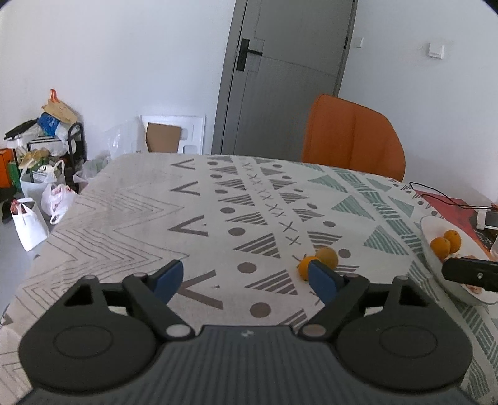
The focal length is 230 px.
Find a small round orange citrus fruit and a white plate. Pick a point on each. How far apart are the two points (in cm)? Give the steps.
Small round orange citrus fruit: at (299, 266), depth ~ 22.0 cm
White plate: at (434, 226), depth ~ 31.0 cm
Offset in the image plane ~ 28.3 cm
Depth offset = 31.0 - 22.0 = 9.0 cm
Straight-line distance = sqrt(offset in the image plane**2 + depth offset**2) = sqrt(28.3**2 + 9.0**2) = 29.7 cm
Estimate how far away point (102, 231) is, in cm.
22.0
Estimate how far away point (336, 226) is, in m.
0.30
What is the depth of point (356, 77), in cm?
131.2
